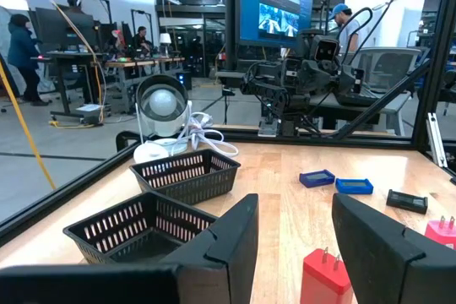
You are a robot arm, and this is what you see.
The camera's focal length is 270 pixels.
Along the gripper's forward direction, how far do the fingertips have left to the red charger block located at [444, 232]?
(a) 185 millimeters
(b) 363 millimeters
a
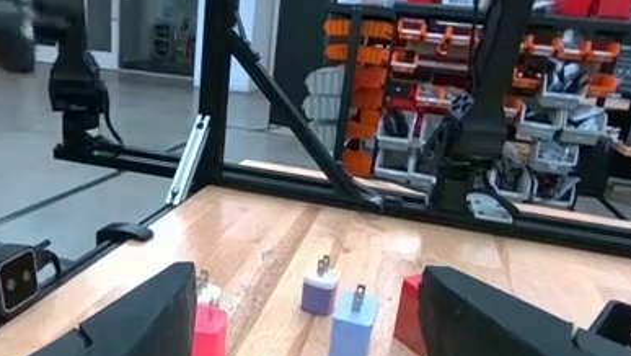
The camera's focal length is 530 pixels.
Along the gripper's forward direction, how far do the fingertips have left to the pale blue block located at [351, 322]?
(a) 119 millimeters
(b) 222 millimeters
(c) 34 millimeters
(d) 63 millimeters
b
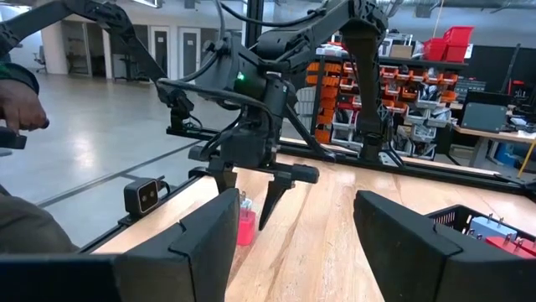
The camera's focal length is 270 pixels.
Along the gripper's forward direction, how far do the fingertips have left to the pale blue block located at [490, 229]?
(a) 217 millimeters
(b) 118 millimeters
a
